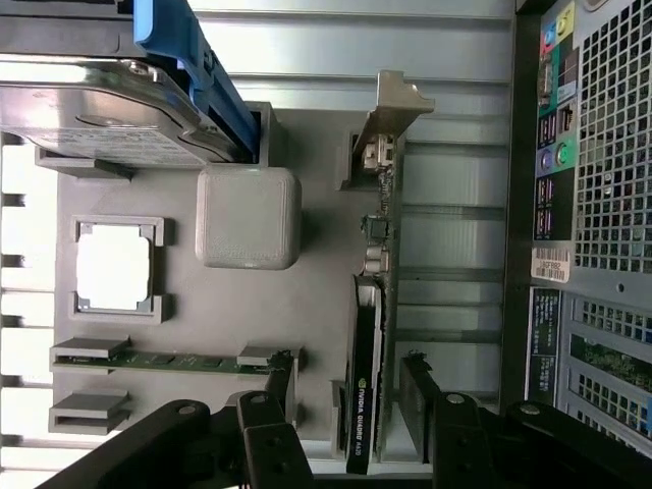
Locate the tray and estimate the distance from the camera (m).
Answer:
[310,302], 0.253 m

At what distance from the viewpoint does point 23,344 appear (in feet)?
0.868

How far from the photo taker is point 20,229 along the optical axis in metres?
0.262

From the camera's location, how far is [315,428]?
25.4cm

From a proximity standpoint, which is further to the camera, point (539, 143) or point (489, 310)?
point (489, 310)

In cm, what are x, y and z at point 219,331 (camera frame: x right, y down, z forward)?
(-6.7, 5.2, 25.4)

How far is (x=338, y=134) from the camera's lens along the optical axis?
0.824 ft

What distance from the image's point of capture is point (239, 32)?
255 mm

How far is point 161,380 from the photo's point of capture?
25.4 cm

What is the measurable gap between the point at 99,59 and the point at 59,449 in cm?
27.4

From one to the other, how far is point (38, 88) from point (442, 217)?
0.699ft

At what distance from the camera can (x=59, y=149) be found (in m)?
0.199

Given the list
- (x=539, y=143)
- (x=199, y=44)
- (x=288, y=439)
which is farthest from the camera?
(x=539, y=143)

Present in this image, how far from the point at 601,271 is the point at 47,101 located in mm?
225

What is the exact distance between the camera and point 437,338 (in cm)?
25.8

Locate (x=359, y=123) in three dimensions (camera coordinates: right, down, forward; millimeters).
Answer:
(21, -79, 252)

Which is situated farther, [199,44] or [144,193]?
[144,193]

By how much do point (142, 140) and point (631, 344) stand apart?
227mm
